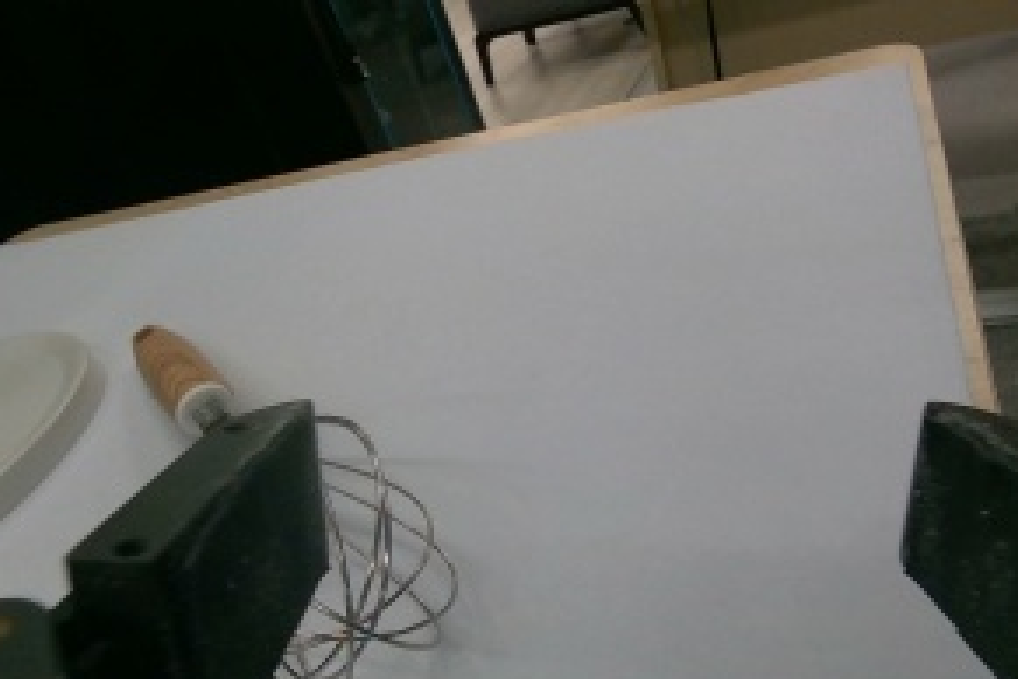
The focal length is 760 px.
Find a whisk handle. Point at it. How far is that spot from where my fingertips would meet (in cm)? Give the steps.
Where the fingertips would meet: at (632, 463), depth ≈ 11.2 cm
Whisk handle: at (190, 390), depth ≈ 25.6 cm
Forward = object depth − fingertip depth = 25.6 − 11.2 = 14.4 cm
Right of the fingertips ≈ -13.8 cm
Down from the fingertips ≈ -1.6 cm
Distance = √(forward² + right² + down²) = √(14.4² + (-13.8)² + (-1.6)²) = 20.0 cm
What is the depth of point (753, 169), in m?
0.309
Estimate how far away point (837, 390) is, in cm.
19.5
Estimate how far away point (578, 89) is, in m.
2.938
